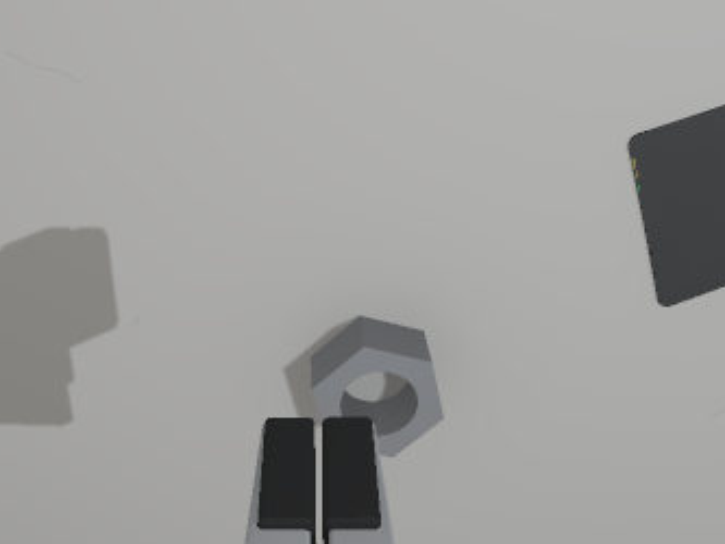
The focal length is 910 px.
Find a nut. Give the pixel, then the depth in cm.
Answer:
(379, 353), 23.4 cm

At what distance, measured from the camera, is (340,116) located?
223 mm

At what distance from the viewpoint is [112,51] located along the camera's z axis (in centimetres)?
21.2

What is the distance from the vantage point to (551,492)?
28.2 cm

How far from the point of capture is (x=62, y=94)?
0.707 feet

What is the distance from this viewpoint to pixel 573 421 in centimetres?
27.0
